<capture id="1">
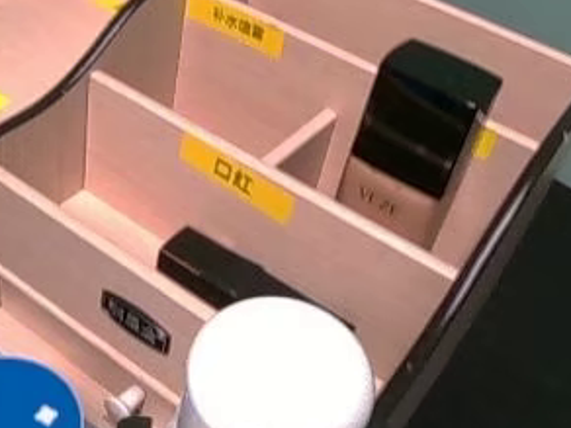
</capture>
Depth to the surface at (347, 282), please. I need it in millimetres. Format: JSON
{"answer_mm": 273}
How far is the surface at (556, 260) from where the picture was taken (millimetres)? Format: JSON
{"answer_mm": 431}
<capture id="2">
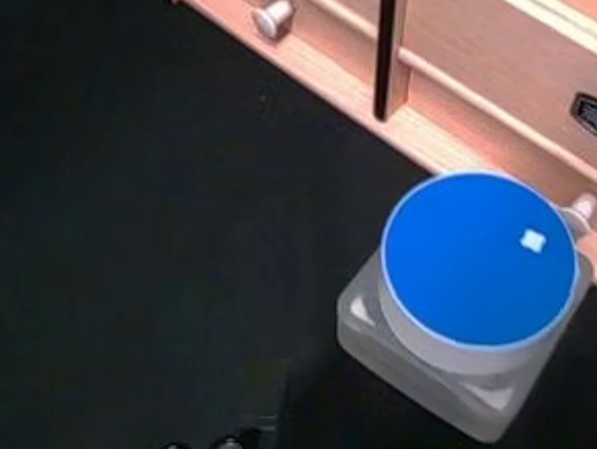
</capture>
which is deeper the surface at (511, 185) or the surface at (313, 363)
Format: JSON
{"answer": "surface at (313, 363)"}
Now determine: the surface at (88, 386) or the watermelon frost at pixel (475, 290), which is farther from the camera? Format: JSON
{"answer": "surface at (88, 386)"}
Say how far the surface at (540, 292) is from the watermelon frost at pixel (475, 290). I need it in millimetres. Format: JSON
{"answer_mm": 17}
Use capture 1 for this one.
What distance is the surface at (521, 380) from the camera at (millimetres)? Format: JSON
{"answer_mm": 363}
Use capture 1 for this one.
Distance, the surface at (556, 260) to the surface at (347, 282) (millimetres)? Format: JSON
{"answer_mm": 201}
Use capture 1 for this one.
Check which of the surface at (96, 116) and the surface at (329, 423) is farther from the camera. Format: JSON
{"answer": "surface at (96, 116)"}
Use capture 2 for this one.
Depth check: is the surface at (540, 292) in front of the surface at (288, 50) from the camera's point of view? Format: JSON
{"answer": true}
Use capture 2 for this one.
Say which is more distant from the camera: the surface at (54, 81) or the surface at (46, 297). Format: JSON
{"answer": "surface at (54, 81)"}
